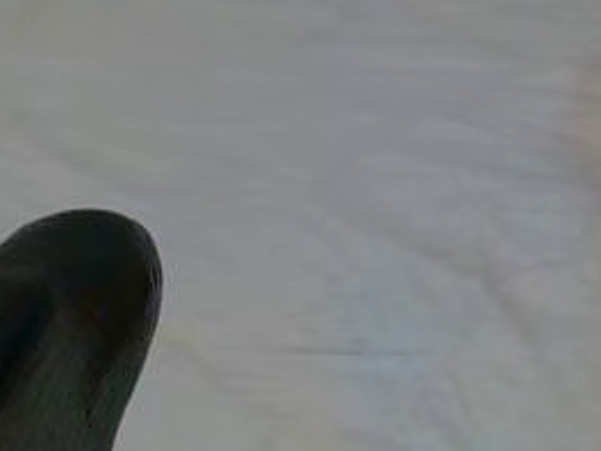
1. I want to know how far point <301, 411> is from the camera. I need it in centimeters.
Point <301, 411> sits about 31.6 centimeters away.
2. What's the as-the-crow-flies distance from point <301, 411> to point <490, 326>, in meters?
It comes to 0.083 meters.
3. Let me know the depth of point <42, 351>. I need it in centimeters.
That's 7.4 centimeters.
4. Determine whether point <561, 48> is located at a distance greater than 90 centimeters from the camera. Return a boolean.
False
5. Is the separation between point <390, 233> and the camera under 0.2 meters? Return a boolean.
False
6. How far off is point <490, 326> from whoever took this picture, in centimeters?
I'd say 35.1 centimeters.
